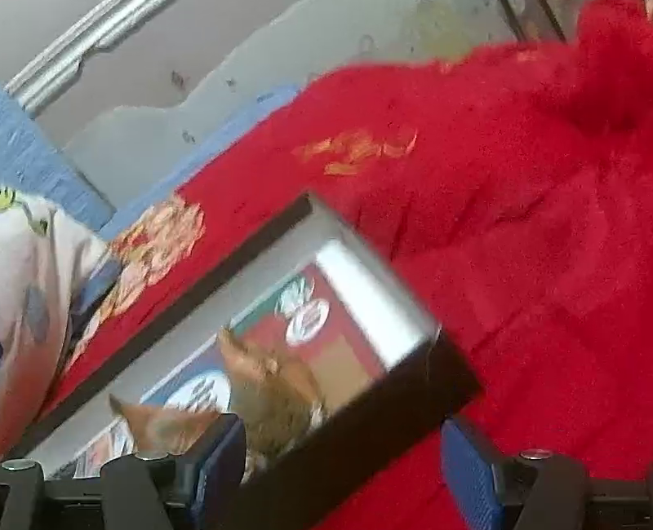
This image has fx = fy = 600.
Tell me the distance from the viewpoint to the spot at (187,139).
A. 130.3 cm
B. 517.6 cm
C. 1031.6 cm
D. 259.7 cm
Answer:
A
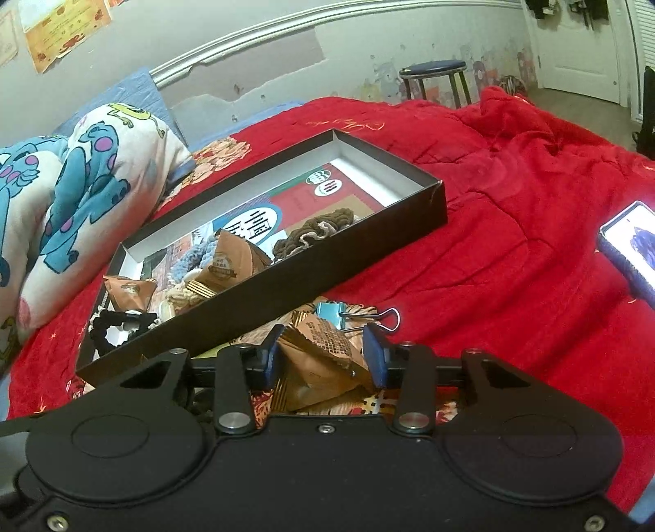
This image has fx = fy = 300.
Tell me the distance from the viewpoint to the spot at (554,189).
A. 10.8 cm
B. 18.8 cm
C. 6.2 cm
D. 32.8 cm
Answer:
B
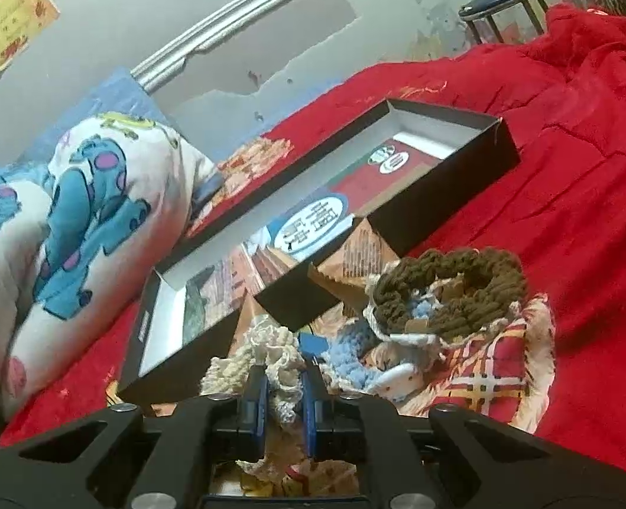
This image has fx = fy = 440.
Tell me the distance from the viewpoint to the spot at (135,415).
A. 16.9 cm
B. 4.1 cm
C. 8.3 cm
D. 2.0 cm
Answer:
C
